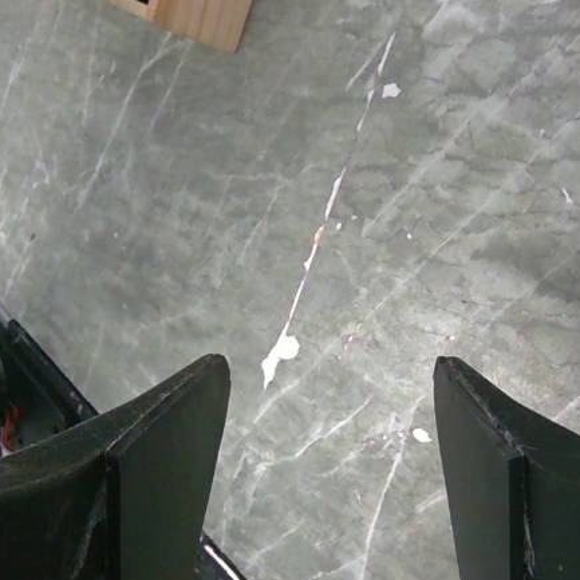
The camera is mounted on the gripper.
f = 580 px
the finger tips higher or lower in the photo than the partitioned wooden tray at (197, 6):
lower
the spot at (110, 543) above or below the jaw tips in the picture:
below
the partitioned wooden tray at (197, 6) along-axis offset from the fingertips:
7.4 inches
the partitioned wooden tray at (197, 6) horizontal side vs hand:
left
